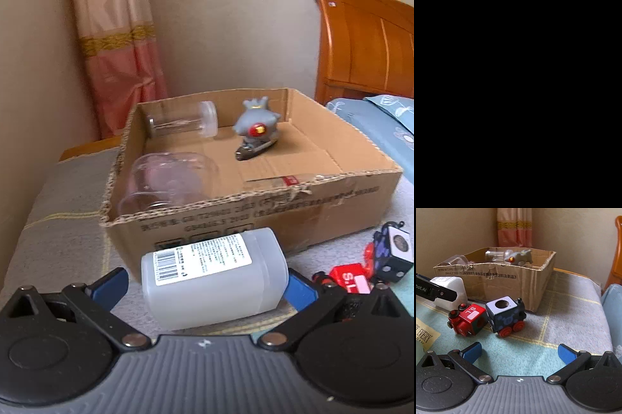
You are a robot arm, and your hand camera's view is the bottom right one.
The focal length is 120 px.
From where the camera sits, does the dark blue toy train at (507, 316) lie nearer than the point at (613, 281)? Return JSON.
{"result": true}
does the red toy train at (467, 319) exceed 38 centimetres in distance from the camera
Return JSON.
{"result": false}
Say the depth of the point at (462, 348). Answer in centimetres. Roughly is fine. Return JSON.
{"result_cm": 15}
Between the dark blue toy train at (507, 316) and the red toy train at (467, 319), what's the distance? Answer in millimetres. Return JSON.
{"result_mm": 59}
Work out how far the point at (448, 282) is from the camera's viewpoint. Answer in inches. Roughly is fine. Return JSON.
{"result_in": 7}
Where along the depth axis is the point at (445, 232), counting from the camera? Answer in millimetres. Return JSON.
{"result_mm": 371}
